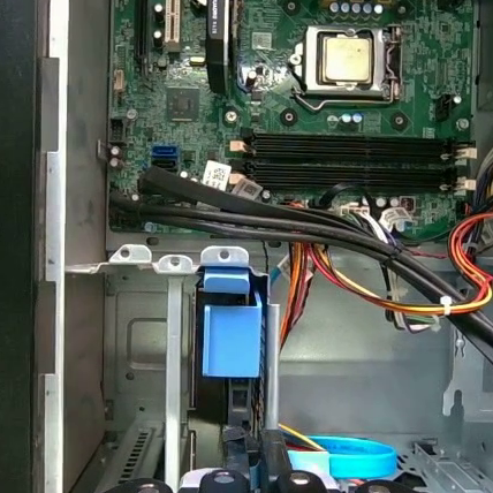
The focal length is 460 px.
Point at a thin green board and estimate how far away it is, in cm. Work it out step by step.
Pixel: (437, 36)
Edge pixels: (124, 89), (471, 89)
Apparent size = 471 - 124 = 347 px
True size ≈ 23.7 cm
Distance = focal length * true size / apparent size = 460 * 23.7 / 347 = 31.4 cm
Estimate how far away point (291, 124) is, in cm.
30.6
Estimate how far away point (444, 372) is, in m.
0.33
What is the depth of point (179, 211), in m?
0.24
